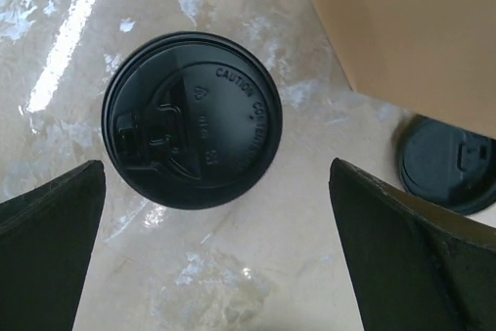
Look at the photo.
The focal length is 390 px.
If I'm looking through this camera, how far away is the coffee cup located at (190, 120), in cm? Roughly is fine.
About 18 cm.
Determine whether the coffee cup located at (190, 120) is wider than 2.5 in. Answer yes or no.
Yes
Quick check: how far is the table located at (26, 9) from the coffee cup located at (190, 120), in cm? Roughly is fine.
I get 16 cm.
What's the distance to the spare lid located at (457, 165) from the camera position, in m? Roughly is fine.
About 0.31 m.
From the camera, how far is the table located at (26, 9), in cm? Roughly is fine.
Estimated at 26 cm.
